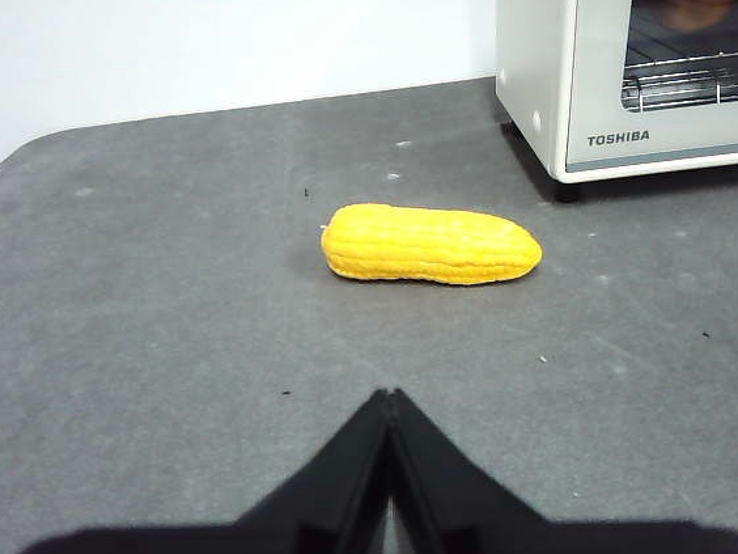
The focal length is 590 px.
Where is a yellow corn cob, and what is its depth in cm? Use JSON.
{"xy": [431, 242], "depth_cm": 35.5}
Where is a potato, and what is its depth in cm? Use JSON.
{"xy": [696, 3], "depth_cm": 35.1}
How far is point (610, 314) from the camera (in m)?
0.331
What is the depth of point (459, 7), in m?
0.703
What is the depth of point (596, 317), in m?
0.330
